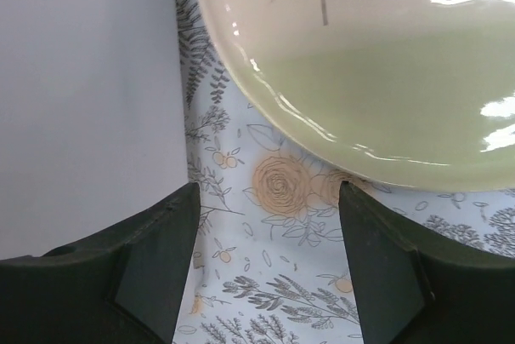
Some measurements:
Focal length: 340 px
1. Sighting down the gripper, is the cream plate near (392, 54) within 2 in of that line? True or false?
false
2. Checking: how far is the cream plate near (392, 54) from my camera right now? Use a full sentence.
The distance between the lens and the cream plate near (392, 54) is 5.4 in.
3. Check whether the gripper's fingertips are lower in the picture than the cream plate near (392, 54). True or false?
True.
